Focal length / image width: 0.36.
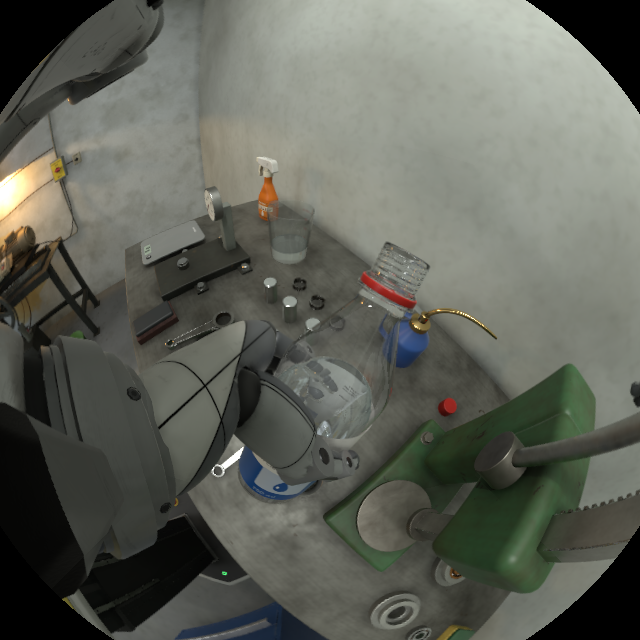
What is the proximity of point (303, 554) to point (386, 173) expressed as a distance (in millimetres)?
765

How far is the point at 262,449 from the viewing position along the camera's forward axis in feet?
0.261

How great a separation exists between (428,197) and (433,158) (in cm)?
8.9

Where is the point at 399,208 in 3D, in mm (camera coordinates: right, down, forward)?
(188, -264, 477)

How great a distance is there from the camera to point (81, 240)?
112.1 cm

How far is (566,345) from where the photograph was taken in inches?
10.31

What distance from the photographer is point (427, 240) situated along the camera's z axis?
461mm

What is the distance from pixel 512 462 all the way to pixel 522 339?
0.400 meters

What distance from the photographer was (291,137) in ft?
2.022

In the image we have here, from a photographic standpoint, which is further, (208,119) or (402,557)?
(208,119)

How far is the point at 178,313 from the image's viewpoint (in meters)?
0.465

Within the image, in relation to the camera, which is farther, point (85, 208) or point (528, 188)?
point (85, 208)

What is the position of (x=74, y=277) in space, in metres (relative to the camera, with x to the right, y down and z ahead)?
(-2.308, -0.400, 1.232)

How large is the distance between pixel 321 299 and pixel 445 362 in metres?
0.325

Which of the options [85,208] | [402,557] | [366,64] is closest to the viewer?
[402,557]

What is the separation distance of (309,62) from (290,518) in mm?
1079

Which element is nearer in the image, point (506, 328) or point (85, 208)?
point (506, 328)

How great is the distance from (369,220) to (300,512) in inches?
26.05

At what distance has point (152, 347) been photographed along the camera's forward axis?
1.319ft

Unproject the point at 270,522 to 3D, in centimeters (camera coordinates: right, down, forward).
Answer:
(-7.6, 31.0, 24.8)

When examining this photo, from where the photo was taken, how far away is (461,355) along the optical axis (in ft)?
1.579

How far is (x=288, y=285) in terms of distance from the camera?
0.554 metres

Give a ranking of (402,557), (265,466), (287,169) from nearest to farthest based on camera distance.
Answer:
(265,466) → (402,557) → (287,169)
